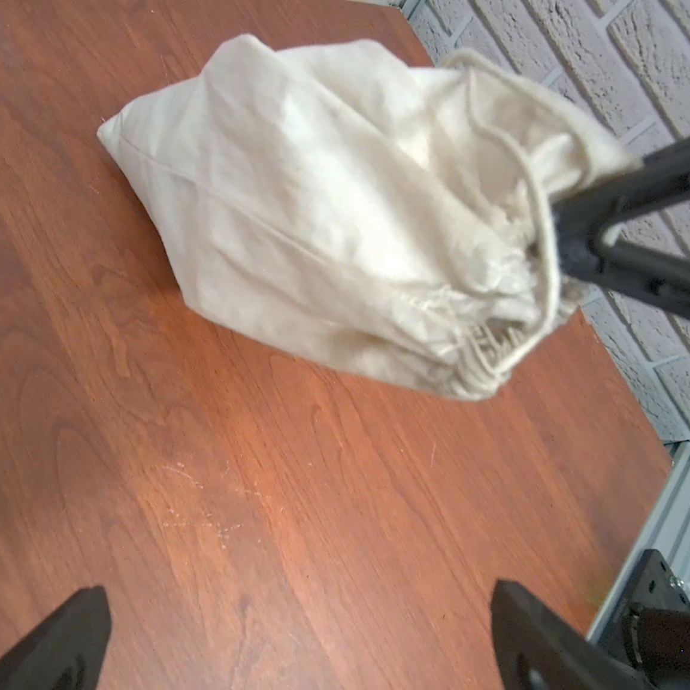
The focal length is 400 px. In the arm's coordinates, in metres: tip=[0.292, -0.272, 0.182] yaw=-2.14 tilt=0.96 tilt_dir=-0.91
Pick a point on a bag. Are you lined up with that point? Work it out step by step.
Bag: pixel (344, 183)
Spot straight below the gripper: (178, 575)
Gap right in the picture ≈ 0.015 m
Gap up in the picture ≈ 0.126 m
Picture right, in the arm's axes = (cos(yaw), sin(yaw)) = (cos(-2.14), sin(-2.14)) = (-0.539, -0.842)
Picture up, in the arm's axes = (-sin(yaw), cos(yaw)) = (0.842, -0.539)
Move = gap right × picture right + gap up × picture up = 0.015 × (-0.539, -0.842) + 0.126 × (0.842, -0.539) = (0.098, -0.081) m
New position = tip + move = (0.292, -0.272) + (0.098, -0.081) = (0.390, -0.353) m
Distance to move = √(0.098² + (-0.081)²) = 0.127 m
Lined up (within 0.02 m)? 0.127 ≥ 0.02, so no
